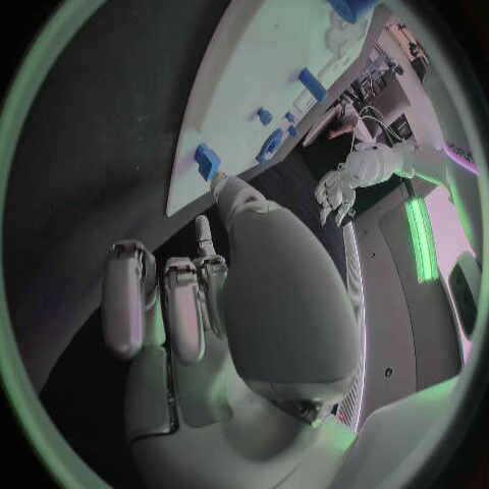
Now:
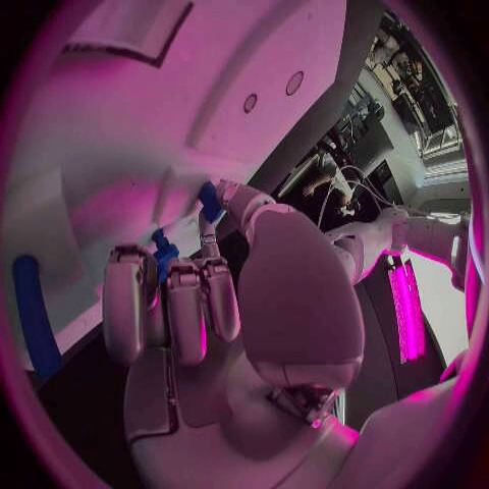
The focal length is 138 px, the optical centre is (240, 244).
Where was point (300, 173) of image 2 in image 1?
[323, 122]
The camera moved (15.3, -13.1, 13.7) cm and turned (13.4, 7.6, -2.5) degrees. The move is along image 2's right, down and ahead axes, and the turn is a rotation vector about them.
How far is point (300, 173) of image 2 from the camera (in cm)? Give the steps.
Match in image 1: (323, 122)
Lens distortion: too large to triangulate
Estimated depth ~ 131.9 cm
